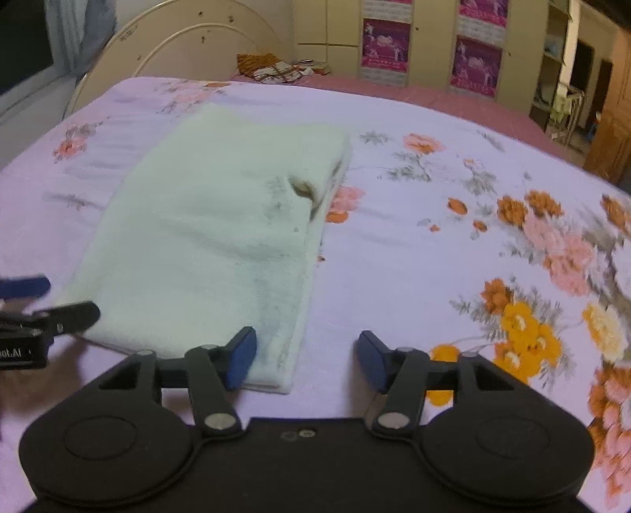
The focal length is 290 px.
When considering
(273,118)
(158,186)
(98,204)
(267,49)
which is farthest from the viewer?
(267,49)

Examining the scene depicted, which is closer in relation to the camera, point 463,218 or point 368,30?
point 463,218

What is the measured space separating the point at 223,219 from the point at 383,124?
0.951 ft

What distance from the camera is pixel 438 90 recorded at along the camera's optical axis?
1.479 m

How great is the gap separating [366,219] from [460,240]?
0.083m

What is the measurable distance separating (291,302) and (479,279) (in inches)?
5.62

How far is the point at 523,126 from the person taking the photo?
119.6 centimetres

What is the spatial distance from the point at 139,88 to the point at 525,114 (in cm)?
261.8

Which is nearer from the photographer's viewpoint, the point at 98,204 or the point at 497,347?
the point at 497,347

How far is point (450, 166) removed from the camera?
30.0 cm

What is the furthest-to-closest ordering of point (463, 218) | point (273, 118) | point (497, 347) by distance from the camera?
point (273, 118) → point (463, 218) → point (497, 347)

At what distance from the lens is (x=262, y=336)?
0.525 feet

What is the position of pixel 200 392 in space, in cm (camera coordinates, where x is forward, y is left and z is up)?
(6.9, 2.8, -3.2)

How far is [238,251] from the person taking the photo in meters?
0.183

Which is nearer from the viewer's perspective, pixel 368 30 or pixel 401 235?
pixel 401 235

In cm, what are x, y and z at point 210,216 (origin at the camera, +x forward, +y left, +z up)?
(19.5, 6.9, 3.8)

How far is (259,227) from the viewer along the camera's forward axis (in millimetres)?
190

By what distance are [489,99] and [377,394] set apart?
2.582 meters

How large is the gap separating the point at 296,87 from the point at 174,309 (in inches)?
18.12

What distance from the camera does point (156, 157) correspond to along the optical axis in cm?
22.8

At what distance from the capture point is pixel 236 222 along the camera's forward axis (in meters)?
0.193

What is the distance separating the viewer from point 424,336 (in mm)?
171

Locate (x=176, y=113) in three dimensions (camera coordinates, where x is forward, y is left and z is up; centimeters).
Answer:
(42.5, 23.3, 27.6)
